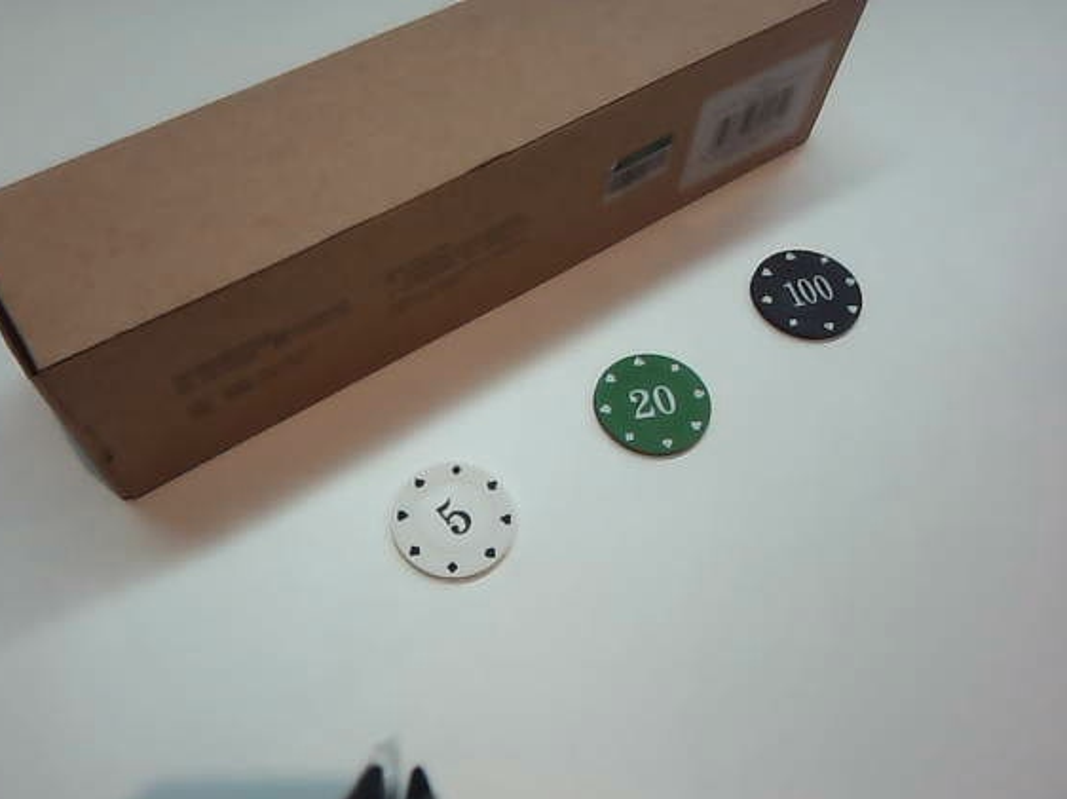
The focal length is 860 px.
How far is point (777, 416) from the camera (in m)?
0.286
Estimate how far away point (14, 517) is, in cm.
26.2
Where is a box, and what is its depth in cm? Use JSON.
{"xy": [384, 211], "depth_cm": 23.5}
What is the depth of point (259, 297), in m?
0.231
